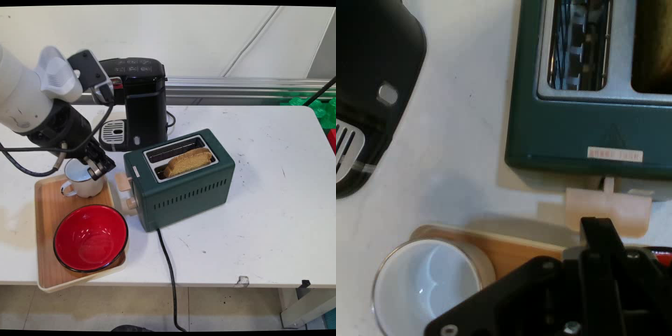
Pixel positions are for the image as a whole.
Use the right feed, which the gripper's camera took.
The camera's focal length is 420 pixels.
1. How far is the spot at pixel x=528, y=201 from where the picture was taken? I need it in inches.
15.8 inches
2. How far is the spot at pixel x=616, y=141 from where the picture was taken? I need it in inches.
9.3 inches
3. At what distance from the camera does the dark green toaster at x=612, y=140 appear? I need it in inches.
9.3 inches
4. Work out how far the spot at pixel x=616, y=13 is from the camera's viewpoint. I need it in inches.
9.9 inches
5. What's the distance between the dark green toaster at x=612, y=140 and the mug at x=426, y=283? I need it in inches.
9.8 inches
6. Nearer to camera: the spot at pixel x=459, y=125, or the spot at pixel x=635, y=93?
the spot at pixel x=635, y=93
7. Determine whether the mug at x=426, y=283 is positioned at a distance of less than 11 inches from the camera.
no
